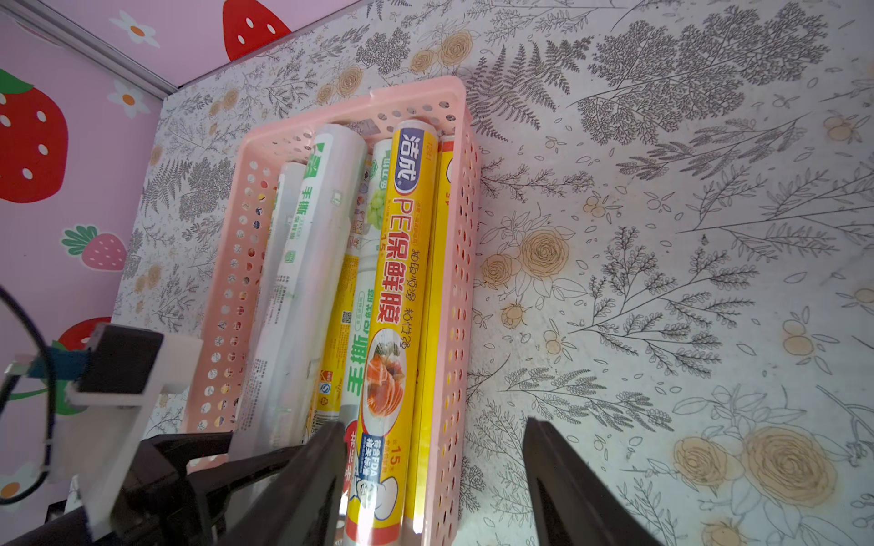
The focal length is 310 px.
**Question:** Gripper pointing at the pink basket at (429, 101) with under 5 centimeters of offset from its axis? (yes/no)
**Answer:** No

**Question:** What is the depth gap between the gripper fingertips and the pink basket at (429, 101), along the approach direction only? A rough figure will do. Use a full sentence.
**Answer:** The fingertips would draw level with the pink basket at (429, 101) after a forward move of 21 centimeters.

